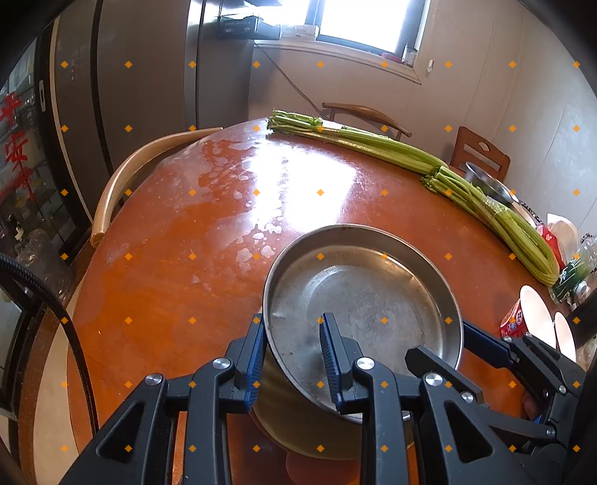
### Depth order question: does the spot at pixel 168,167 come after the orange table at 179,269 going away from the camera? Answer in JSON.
{"estimate": true}

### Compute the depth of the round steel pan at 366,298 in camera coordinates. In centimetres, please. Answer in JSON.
{"estimate_cm": 15.7}

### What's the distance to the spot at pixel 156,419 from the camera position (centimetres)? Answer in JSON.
{"estimate_cm": 4.7}

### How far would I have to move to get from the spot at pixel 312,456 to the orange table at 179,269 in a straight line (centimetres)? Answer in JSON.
{"estimate_cm": 18.3}

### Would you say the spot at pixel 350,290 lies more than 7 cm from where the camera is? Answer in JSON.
{"estimate": true}

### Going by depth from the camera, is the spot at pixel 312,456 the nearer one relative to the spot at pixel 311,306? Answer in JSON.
{"estimate": true}

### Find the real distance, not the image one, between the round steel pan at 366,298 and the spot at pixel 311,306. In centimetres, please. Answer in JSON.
{"estimate_cm": 4.2}

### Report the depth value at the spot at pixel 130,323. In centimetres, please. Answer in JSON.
{"estimate_cm": 14.8}

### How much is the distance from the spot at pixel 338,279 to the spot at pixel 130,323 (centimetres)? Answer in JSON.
{"estimate_cm": 17.2}

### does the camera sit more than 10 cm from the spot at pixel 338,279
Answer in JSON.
{"estimate": true}

